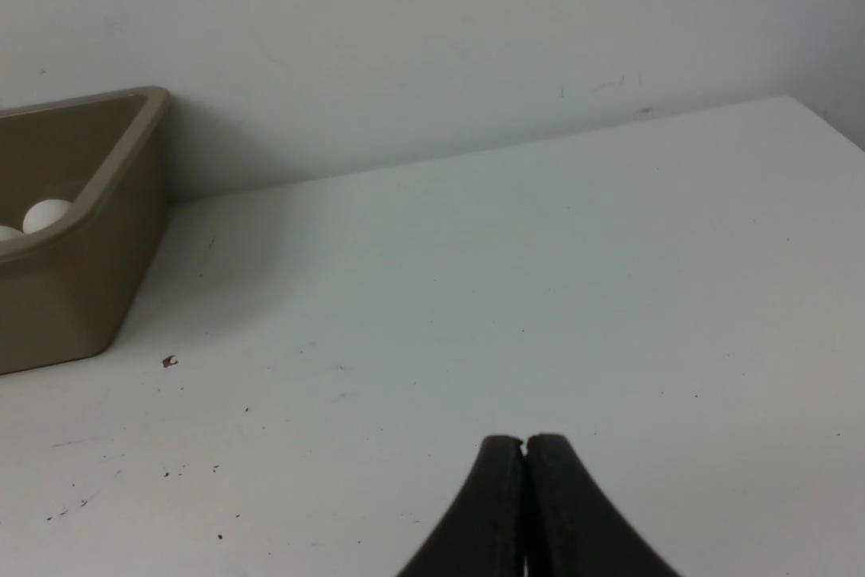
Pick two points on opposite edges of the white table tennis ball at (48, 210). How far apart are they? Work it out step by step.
Physical size: about 3.3 cm
Endpoints: (23, 228), (63, 200)
Apparent size = sqrt((63 - 23)^2 + (228 - 200)^2) = 49 px
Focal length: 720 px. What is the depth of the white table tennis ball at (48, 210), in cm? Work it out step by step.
Distance from the camera = focal length * physical size / apparent size = 720 * 3.3 / 49 = 48.5 cm
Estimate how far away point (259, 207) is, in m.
0.556
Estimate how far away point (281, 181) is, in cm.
58.4
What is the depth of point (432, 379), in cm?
37.0
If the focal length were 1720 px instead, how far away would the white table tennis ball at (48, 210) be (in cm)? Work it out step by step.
Distance from the camera = focal length * physical size / apparent size = 1720 * 3.3 / 49 = 115.8 cm
